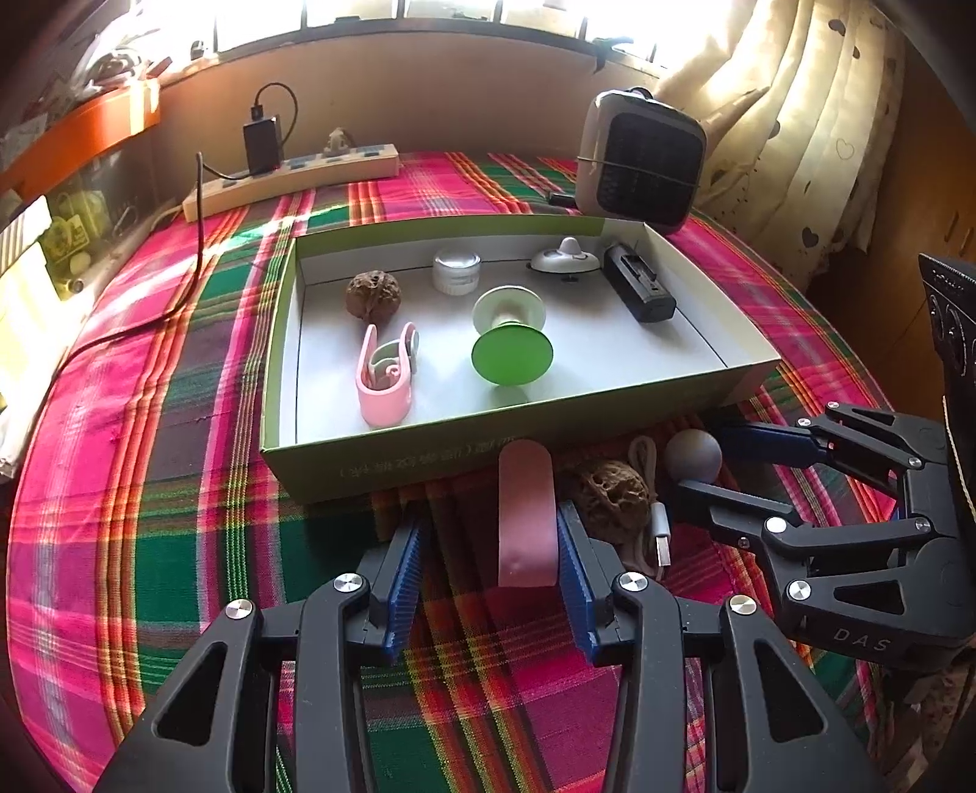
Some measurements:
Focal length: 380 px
### Taking error as where the robot ended minus where it should be, in image x increasing rightward: if it should be at the green spool but ended at the power strip, is the error negative or positive?
negative

### Does the heater fail to be nearer the lens than the walnut?
yes

### If the black case at (638,290) gets towed away from the middle of the image, which side goes first, right or left?
right

### With left and right reversed by mistake, which of the power strip or the white jar would be picked as 'the one on the left'?
the white jar

